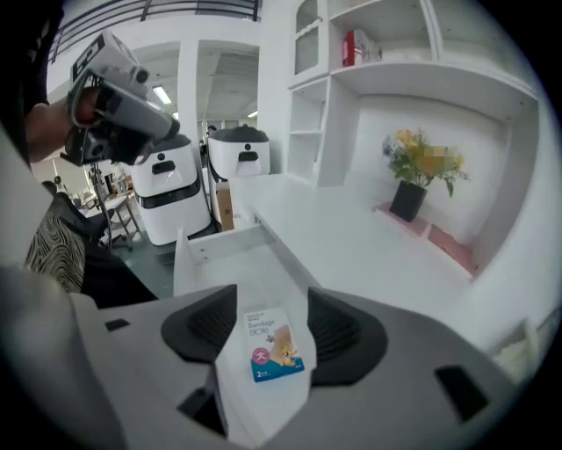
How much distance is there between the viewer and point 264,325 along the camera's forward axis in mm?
249

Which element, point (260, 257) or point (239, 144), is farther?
point (239, 144)

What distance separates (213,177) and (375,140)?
1179mm

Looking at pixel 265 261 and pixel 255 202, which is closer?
pixel 265 261

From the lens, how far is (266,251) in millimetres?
434

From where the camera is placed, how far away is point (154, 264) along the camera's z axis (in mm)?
909

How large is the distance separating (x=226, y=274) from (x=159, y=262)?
43.20 inches

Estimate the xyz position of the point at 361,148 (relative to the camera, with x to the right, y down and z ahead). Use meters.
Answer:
(0.453, -0.403, 0.568)

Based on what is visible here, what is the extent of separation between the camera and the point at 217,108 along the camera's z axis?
3.702 metres

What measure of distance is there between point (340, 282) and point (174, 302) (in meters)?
0.230

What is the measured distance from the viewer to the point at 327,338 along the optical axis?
0.065 m

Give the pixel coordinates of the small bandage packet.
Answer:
(265, 345)

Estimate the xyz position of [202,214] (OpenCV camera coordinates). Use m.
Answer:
(-0.660, -0.097, 1.113)

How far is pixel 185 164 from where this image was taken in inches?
33.51

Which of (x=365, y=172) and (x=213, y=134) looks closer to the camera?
(x=365, y=172)

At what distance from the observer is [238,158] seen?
979mm

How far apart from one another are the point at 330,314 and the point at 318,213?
1.198 ft

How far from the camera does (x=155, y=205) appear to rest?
80.3 centimetres
